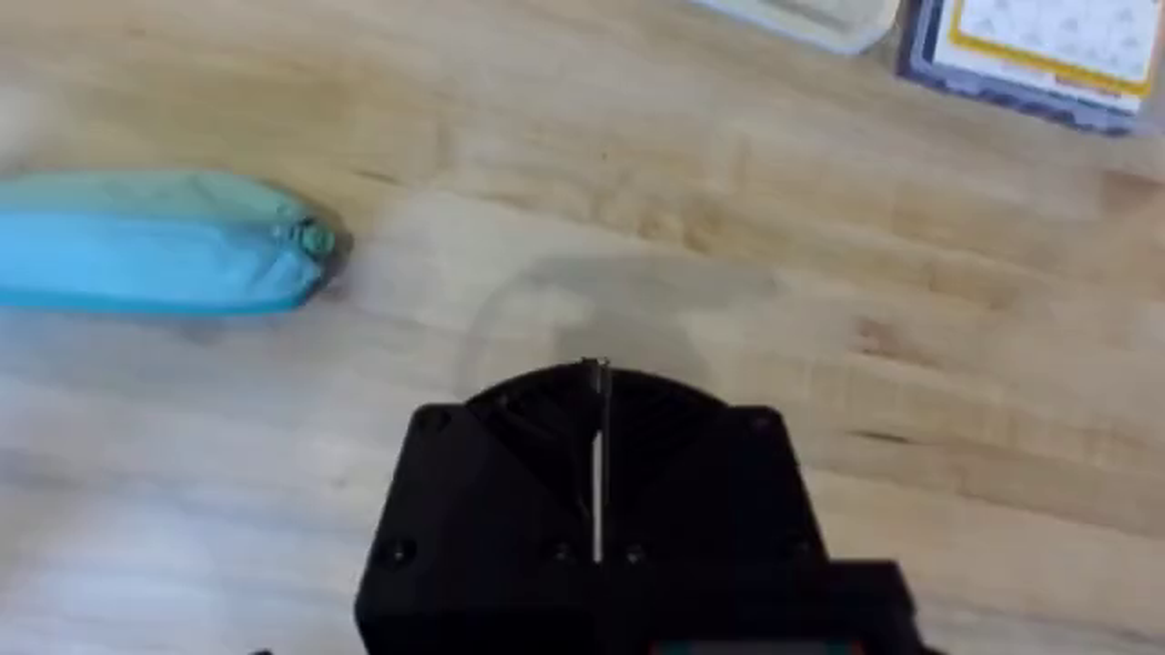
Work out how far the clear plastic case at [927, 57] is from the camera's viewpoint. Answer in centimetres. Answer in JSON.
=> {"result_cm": 45.4}
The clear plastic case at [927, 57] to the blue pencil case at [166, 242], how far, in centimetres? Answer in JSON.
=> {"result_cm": 48.6}
